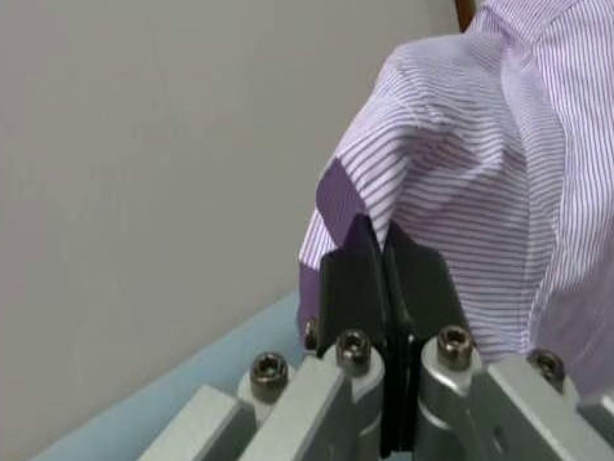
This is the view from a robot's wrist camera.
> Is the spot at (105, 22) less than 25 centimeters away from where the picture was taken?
Nope
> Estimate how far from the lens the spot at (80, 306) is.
Around 56.0 centimeters
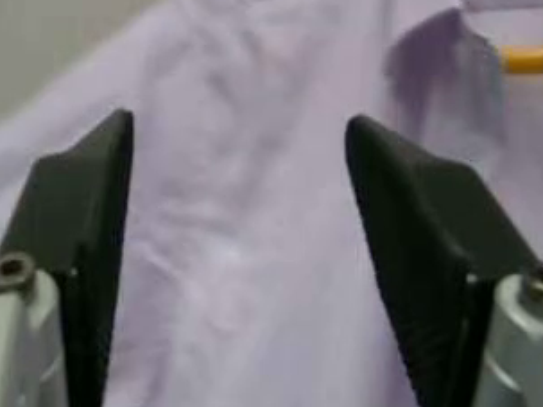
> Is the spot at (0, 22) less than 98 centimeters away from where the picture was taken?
Yep
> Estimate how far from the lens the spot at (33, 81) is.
Around 57.6 centimeters
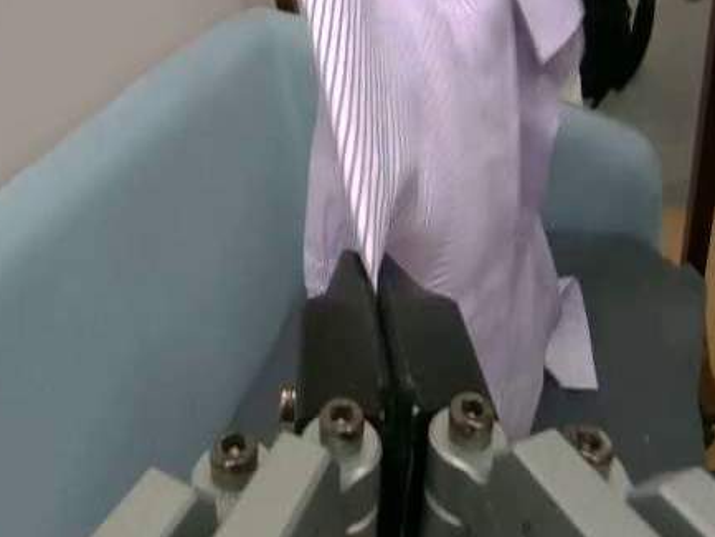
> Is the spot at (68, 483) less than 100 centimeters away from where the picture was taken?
Yep
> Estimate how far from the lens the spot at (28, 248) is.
Around 55.5 centimeters
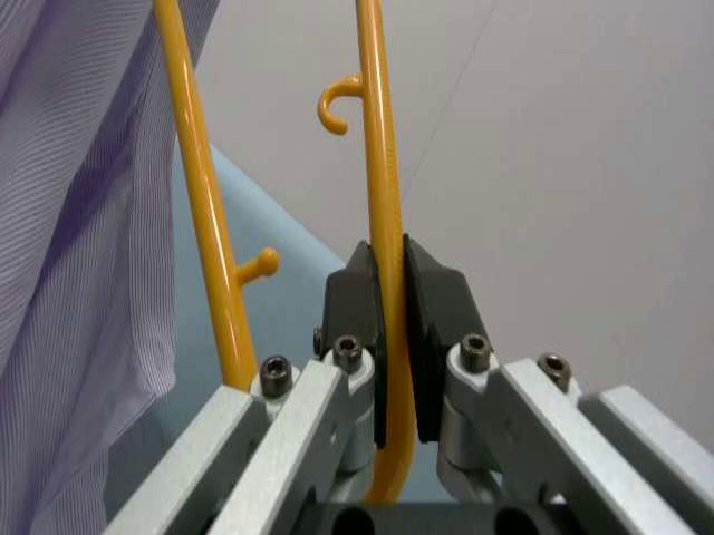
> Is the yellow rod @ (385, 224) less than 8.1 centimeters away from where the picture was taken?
Nope
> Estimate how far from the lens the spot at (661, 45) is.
Around 56.9 centimeters
